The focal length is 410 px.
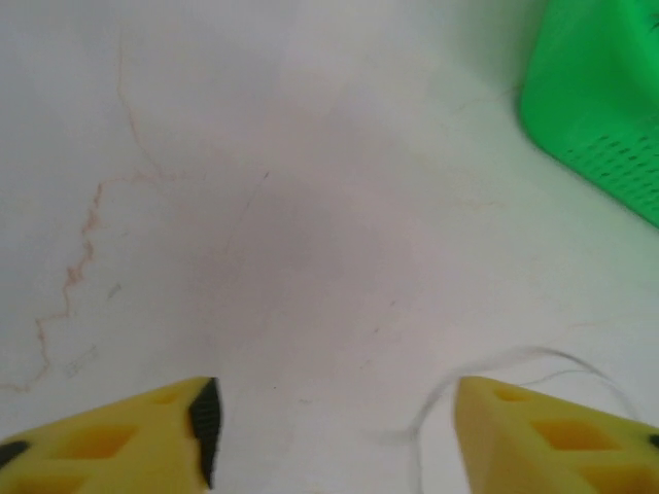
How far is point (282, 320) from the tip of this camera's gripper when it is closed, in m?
0.093

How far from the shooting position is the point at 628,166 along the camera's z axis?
0.229 meters

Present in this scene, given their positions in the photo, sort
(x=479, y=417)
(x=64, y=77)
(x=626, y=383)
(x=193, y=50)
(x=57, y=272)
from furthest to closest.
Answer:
(x=626, y=383) → (x=193, y=50) → (x=64, y=77) → (x=57, y=272) → (x=479, y=417)

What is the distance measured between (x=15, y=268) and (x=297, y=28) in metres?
0.183

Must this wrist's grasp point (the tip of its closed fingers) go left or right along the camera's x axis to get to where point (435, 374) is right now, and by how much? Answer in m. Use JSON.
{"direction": "right", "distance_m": 0.051}

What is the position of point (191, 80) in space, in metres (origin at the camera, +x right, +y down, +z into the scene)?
(-0.069, -0.082, 0.199)

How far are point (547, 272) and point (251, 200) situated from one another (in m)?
0.178

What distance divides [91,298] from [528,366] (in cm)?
21.7

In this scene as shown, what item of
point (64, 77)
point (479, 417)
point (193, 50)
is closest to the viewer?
point (479, 417)

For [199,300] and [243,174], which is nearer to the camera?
[199,300]

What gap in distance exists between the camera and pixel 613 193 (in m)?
0.262

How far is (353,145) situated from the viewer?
220 mm

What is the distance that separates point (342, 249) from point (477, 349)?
89 mm

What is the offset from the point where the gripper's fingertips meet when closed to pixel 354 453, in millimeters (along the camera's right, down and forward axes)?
(9, 57, 84)

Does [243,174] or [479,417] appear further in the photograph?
[243,174]

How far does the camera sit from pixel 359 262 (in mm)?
203

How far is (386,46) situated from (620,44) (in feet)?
0.400

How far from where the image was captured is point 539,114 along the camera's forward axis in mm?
246

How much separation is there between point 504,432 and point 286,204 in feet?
0.489

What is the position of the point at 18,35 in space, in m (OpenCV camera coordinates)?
(-0.138, -0.094, 0.178)

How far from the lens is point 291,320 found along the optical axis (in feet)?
0.605

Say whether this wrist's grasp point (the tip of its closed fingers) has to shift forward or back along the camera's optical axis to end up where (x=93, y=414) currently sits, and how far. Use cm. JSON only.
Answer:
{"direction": "back", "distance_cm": 2.0}

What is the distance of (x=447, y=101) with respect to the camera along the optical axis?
0.824 ft

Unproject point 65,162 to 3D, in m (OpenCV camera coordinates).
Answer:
(-0.113, -0.036, 0.171)

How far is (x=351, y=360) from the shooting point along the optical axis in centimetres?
18.9

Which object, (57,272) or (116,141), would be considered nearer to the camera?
(57,272)

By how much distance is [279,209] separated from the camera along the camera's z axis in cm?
19.7
